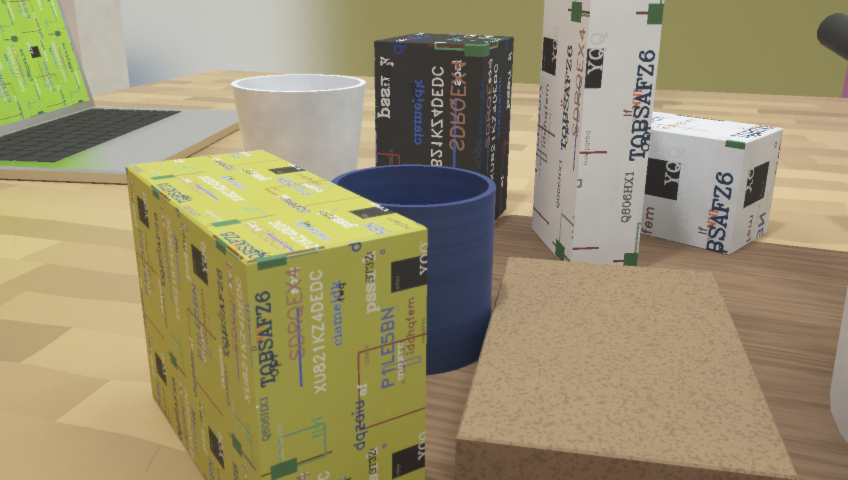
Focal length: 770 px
What distance is point [347, 147] from the camera at? (Unit: m) -> 0.458 m, roughly.
Report the depth value at the laptop at pixel [67, 116]. (Unit: m) -> Roughly 0.870 m from the viewpoint.
What distance separates the box at pixel [709, 181] from the camera? (Unit: m) -> Its depth is about 0.486 m.
Depth to point [83, 148], please. (Unit: m) -> Close to 0.711 m.
Depth estimate for point [683, 212], please. (Unit: m) -> It's roughly 0.503 m from the lens.
quick q: point [14, 112] under 1.1 m from the cam? -> yep
Of point [329, 202] and point [129, 400], which sits deeper in the scene? -> Point [129, 400].
What depth would a depth sensor at the camera report for point [143, 294]? (Unit: m) -> Roughly 0.300 m from the viewpoint.
